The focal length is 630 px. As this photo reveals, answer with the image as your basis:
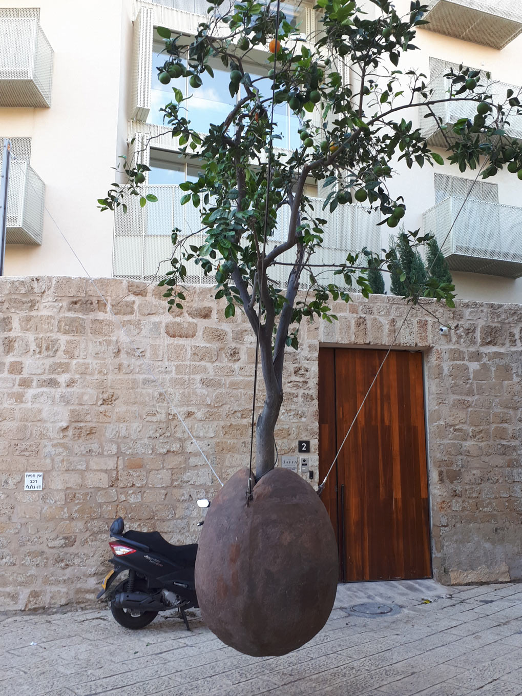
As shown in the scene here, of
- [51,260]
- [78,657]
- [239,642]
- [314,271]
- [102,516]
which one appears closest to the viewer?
[239,642]

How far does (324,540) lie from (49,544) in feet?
11.8

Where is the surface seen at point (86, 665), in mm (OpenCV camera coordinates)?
(-1165, 2124, 4212)

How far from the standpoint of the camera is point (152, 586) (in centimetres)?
500

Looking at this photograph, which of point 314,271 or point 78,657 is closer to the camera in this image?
point 78,657

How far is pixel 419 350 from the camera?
691cm

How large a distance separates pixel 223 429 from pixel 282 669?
243 cm

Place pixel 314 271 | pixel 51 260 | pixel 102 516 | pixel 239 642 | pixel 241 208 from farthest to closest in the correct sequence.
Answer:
pixel 51 260
pixel 314 271
pixel 102 516
pixel 241 208
pixel 239 642

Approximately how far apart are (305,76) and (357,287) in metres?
5.95

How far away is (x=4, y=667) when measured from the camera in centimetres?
422

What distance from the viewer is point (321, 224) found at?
14.5 ft

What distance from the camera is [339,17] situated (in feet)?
9.87

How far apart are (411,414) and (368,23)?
437cm

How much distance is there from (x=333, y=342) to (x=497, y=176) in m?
8.54

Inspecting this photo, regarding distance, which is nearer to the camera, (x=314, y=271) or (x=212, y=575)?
(x=212, y=575)

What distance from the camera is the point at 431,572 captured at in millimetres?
6570

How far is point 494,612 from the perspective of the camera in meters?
5.50

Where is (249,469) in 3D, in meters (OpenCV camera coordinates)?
(-0.06, 0.57, 2.97)

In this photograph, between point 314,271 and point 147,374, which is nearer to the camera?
point 147,374

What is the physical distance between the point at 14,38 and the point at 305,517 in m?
11.2

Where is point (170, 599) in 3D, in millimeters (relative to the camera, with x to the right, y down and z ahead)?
(-720, 1998, 4992)

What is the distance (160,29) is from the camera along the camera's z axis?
2.95m

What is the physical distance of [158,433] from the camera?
19.5ft
